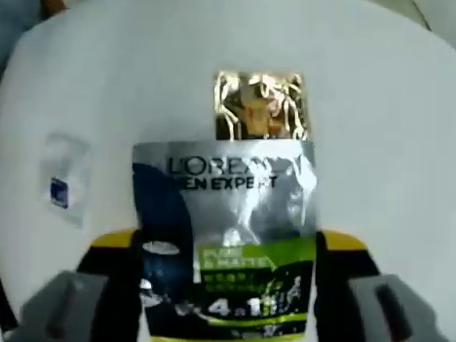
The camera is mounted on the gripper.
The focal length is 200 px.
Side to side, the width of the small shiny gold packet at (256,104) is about 6.1 centimeters.
